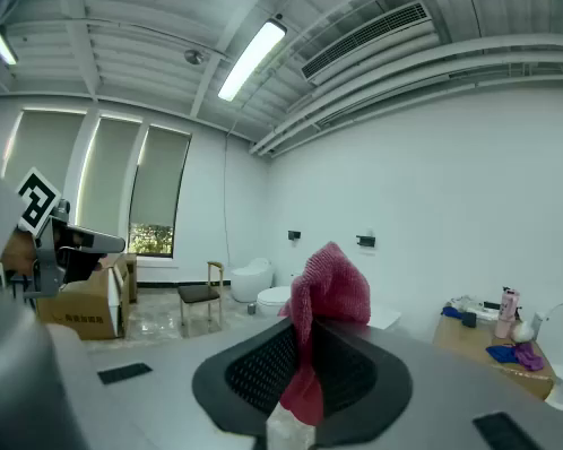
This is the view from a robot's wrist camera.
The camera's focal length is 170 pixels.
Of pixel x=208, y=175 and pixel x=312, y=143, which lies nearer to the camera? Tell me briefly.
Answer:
Comparing pixel x=208, y=175 with pixel x=312, y=143, the nearer to the camera is pixel x=312, y=143.
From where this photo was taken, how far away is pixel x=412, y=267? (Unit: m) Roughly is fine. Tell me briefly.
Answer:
Along the camera's viewing axis, pixel x=412, y=267 is 1.1 m out.
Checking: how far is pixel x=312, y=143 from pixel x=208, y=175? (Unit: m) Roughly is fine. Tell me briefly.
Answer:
The estimated distance from pixel x=208, y=175 to pixel x=312, y=143 is 1.8 m.
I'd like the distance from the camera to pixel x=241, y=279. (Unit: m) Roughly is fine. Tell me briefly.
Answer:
Pixel x=241, y=279 lies at roughly 2.3 m from the camera.
